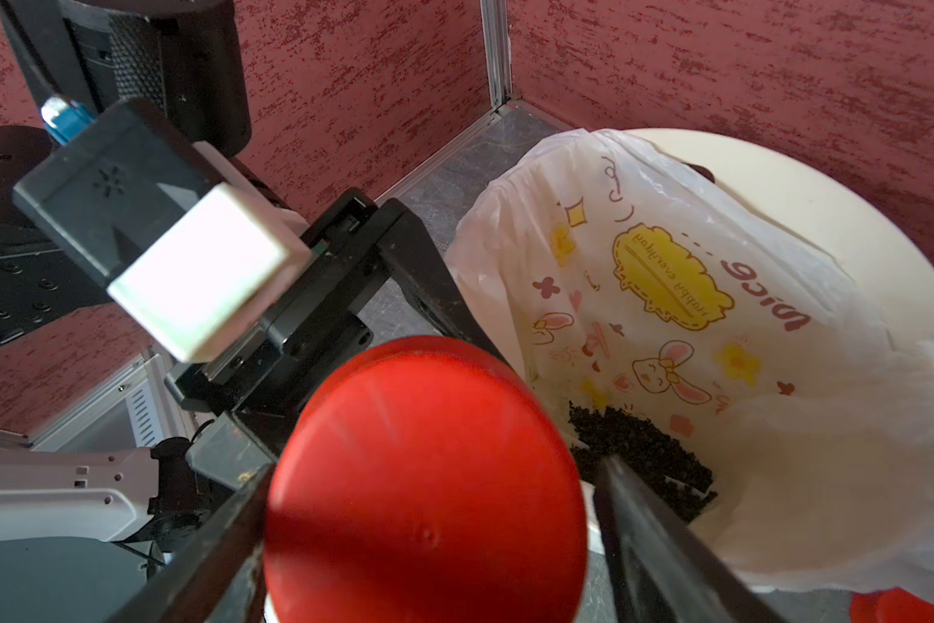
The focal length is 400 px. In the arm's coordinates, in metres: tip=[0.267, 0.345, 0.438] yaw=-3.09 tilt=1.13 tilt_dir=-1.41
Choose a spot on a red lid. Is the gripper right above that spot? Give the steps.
Red lid: at (428, 515)
Going straight down, the gripper lands at: (438, 490)
Offset right in the picture ≈ 0.003 m
Offset up in the picture ≈ -0.007 m
Picture right, in the arm's axes = (cos(yaw), sin(yaw)) = (cos(-3.09), sin(-3.09)) = (-0.999, -0.052)
Picture up, in the arm's axes = (-sin(yaw), cos(yaw)) = (0.052, -0.999)
Move = offset right × picture right + offset up × picture up = 0.003 × (-0.999, -0.052) + (-0.007) × (0.052, -0.999) = (-0.003, 0.007) m
Goal = tip + move = (0.267, 0.345) + (-0.003, 0.007) = (0.264, 0.352) m
Length of the move = √((-0.003)² + 0.007²) = 0.008 m
Lined up (within 0.02 m)? 0.008 < 0.02, so yes
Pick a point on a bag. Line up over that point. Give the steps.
Bag: at (656, 306)
Going straight down, the gripper lands at: (438, 490)
Offset right in the picture ≈ 0.144 m
Offset up in the picture ≈ 0.173 m
Picture right, in the arm's axes = (cos(yaw), sin(yaw)) = (cos(-3.09), sin(-3.09)) = (-0.999, -0.052)
Picture up, in the arm's axes = (-sin(yaw), cos(yaw)) = (0.052, -0.999)
Move = offset right × picture right + offset up × picture up = 0.144 × (-0.999, -0.052) + 0.173 × (0.052, -0.999) = (-0.135, -0.180) m
Goal = tip + move = (0.267, 0.345) + (-0.135, -0.180) = (0.132, 0.165) m
Length of the move = √((-0.135)² + (-0.180)²) = 0.225 m
Lined up to begin with (within 0.02 m)? 0.225 ≥ 0.02, so no
